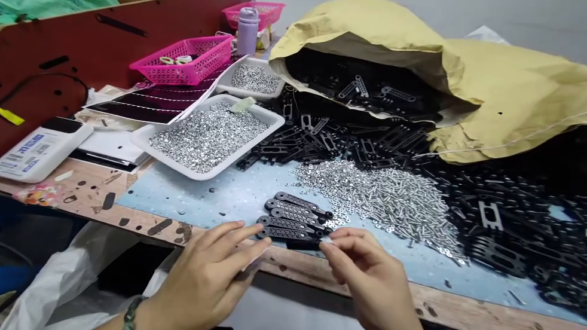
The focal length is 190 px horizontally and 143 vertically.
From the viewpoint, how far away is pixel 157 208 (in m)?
0.265

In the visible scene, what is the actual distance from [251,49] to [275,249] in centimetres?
81.3

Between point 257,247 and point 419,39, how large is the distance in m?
0.587

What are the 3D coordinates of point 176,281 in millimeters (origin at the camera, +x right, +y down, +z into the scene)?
(-114, 150, 174)

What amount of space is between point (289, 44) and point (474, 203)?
0.526 meters

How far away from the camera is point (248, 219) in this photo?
298 mm

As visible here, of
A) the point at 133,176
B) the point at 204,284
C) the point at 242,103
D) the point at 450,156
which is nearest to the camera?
the point at 204,284

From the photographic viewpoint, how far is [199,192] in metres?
0.300

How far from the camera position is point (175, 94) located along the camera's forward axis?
44.4 centimetres

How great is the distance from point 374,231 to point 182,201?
1.058 ft

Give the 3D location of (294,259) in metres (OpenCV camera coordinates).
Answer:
(-0.003, 0.176, 0.283)

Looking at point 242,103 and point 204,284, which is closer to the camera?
point 204,284

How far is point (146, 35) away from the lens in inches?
14.30

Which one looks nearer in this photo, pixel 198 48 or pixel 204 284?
pixel 204 284

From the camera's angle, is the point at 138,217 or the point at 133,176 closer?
the point at 138,217

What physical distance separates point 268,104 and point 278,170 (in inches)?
8.59

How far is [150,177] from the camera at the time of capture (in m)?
0.293

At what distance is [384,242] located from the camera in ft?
1.133

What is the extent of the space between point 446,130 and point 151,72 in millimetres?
685

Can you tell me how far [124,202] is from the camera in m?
0.256

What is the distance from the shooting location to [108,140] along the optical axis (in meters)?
0.287

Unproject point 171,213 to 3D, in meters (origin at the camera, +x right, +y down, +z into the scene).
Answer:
(-0.188, 0.101, 0.267)

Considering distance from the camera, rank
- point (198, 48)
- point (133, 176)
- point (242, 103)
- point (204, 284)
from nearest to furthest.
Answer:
point (204, 284), point (133, 176), point (242, 103), point (198, 48)
